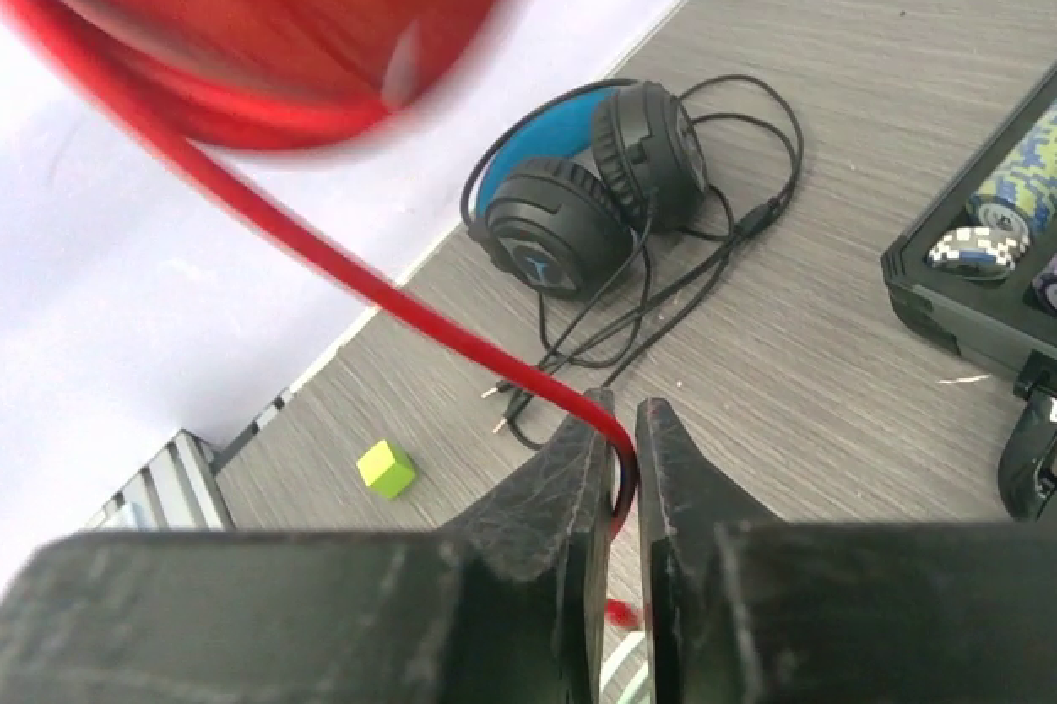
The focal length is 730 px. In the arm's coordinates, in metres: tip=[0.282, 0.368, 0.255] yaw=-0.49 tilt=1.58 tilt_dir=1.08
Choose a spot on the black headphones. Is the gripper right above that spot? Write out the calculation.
Black headphones: at (558, 222)
Spot straight below the gripper: (853, 693)
Gap right in the picture ≈ -0.113 m
Gap up in the picture ≈ 0.258 m
Picture right, in the arm's axes = (cos(yaw), sin(yaw)) = (cos(-0.49), sin(-0.49)) = (0.882, -0.471)
Picture up, in the arm's axes = (-sin(yaw), cos(yaw)) = (0.471, 0.882)
Move = gap right × picture right + gap up × picture up = -0.113 × (0.882, -0.471) + 0.258 × (0.471, 0.882) = (0.022, 0.281) m
Goal = tip + move = (0.282, 0.368) + (0.022, 0.281) = (0.304, 0.649) m
Length of the move = √(0.022² + 0.281²) = 0.282 m
Lined up (within 0.02 m)? 0.282 ≥ 0.02, so no
